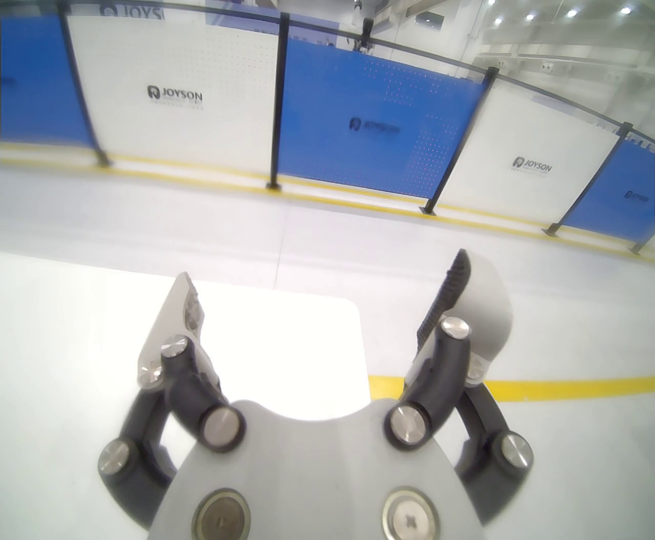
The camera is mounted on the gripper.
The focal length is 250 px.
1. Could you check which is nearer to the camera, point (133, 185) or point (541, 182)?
point (133, 185)
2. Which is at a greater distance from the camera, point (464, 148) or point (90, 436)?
point (464, 148)
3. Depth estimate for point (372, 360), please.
1.10 meters
